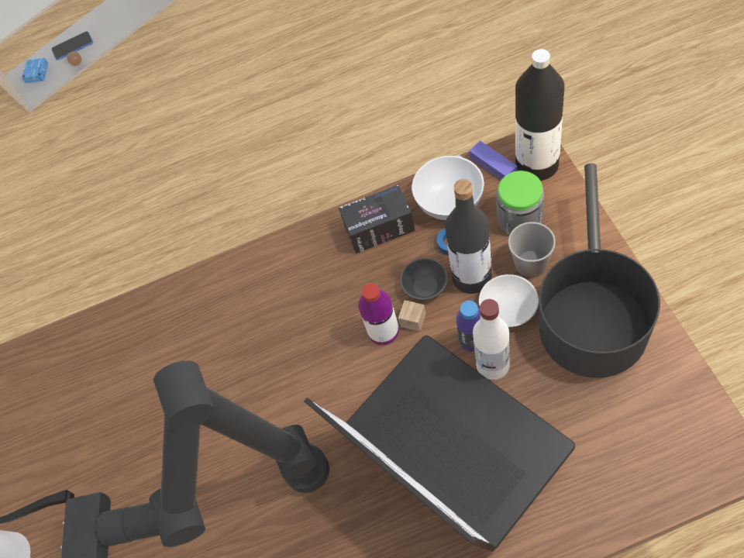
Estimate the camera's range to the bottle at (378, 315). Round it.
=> about 1.4 m
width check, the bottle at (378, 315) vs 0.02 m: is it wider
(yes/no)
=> yes
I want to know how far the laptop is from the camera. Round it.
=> about 1.4 m
